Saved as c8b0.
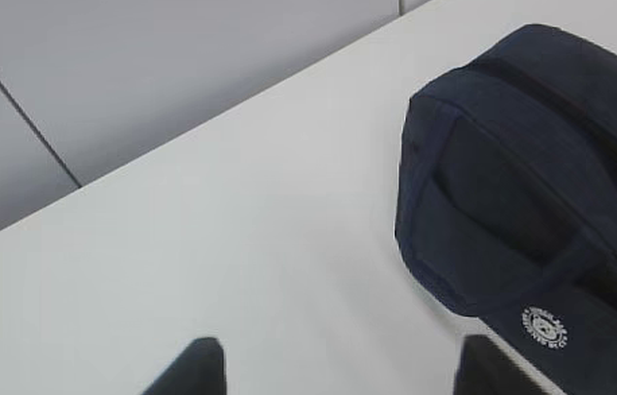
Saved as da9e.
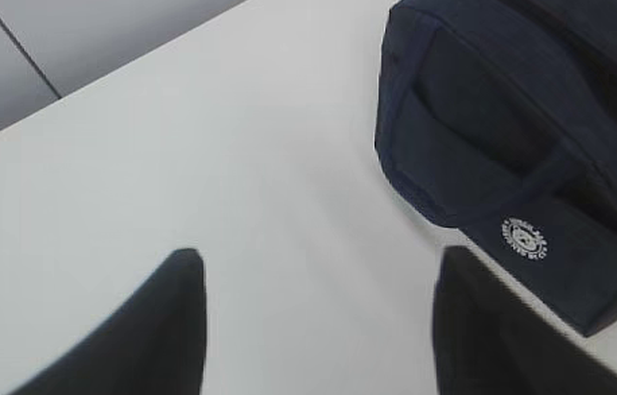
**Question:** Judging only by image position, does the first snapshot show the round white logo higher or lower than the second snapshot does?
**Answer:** lower

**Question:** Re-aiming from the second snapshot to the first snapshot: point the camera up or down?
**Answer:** up

